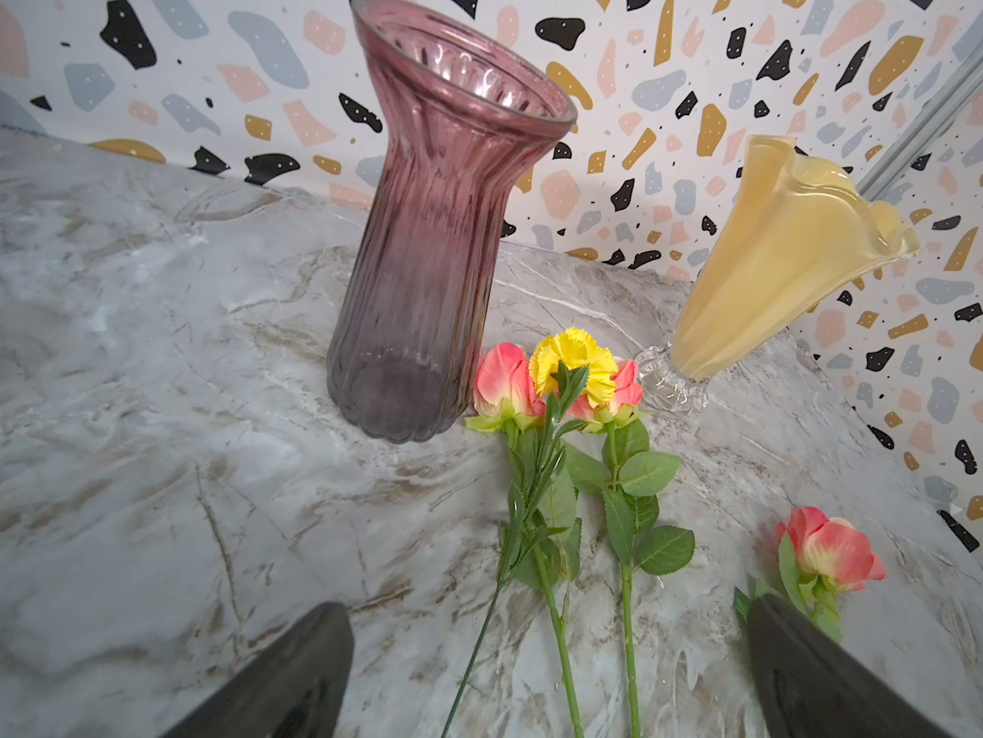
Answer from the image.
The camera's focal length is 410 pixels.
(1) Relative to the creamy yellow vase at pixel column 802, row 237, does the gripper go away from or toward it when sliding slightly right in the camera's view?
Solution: toward
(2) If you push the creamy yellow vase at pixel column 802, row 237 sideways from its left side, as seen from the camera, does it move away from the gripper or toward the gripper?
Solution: away from the gripper
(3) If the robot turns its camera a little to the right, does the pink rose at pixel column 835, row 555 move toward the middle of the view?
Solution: yes
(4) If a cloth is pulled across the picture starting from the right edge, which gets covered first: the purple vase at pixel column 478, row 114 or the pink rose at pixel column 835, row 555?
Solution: the pink rose
